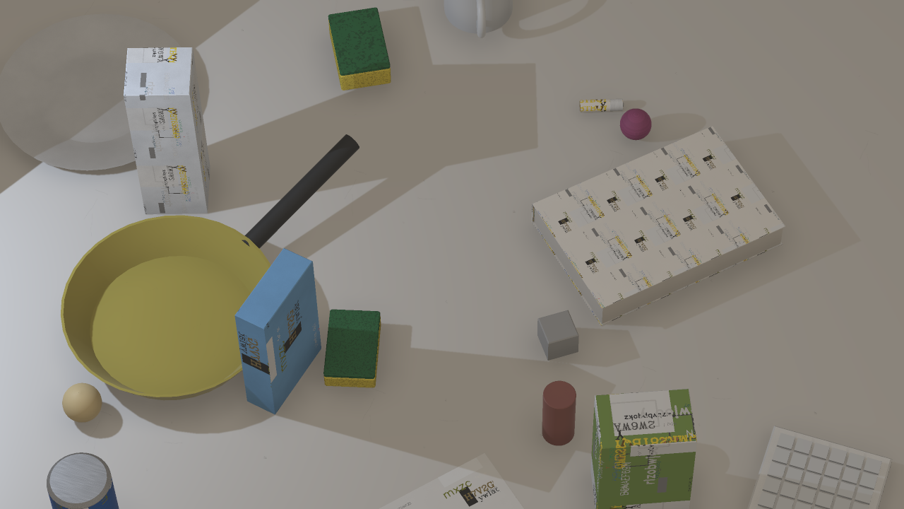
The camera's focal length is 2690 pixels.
In the real scene, the box at 167,129 and the ball at 635,124 are separated by 0.54 m, point to point.
Along the camera's viewing axis, the box at 167,129 is 2.95 m out.
The depth of the ball at 635,124 is 3.10 m.
Seen from the camera, point 808,333 lies at a depth of 2.97 m.
Point 734,199 has a depth from the camera of 3.03 m.
The depth of the battery at 601,105 is 3.14 m.
Point 522,369 has a depth from the camera of 2.95 m.
